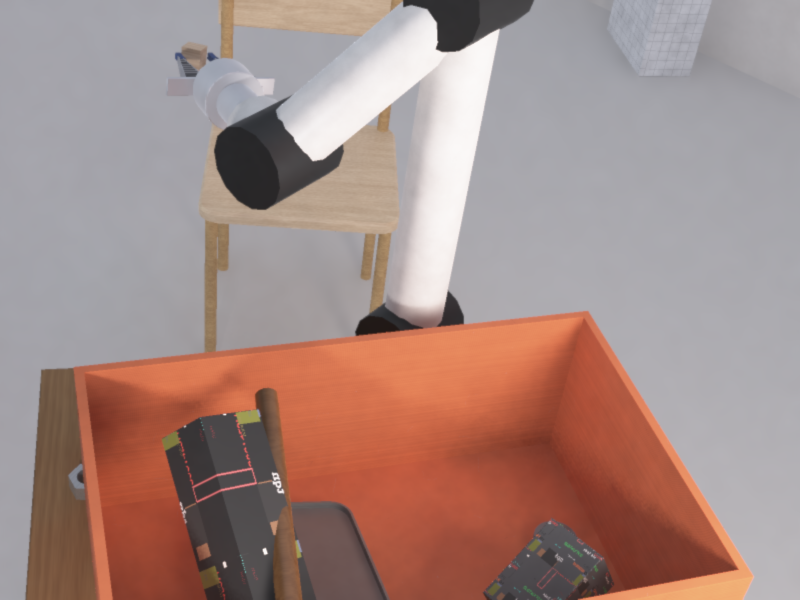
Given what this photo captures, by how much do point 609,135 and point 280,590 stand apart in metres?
3.006

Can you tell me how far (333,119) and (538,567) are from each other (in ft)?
1.694

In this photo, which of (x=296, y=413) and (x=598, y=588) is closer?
(x=598, y=588)

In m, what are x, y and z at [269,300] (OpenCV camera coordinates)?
(-0.337, 0.001, 3.028)

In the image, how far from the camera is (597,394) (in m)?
1.386

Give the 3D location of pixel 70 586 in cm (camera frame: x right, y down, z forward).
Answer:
(-36.2, 31.5, 128.9)

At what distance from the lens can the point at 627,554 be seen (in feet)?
4.435

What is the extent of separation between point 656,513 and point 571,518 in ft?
0.601

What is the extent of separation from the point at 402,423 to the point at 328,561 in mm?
201

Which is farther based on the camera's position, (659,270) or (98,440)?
(659,270)

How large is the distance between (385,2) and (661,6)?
5.664 ft

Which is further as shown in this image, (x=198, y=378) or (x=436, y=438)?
(x=436, y=438)

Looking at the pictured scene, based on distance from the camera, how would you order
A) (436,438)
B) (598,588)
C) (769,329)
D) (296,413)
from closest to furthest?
1. (598,588)
2. (296,413)
3. (436,438)
4. (769,329)

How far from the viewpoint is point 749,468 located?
9.005 feet

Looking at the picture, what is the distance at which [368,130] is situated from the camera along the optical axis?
9.341ft

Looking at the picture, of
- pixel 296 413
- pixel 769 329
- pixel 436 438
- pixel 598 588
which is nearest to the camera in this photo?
pixel 598 588

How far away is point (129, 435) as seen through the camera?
1314mm

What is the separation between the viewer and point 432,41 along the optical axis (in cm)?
117.0

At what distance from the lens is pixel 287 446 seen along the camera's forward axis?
4.592 feet

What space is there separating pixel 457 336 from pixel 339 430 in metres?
0.186

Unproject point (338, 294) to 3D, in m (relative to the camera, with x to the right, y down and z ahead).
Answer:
(-0.161, -0.014, 3.078)

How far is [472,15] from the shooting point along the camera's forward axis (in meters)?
1.129

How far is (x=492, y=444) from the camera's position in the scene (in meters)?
1.507
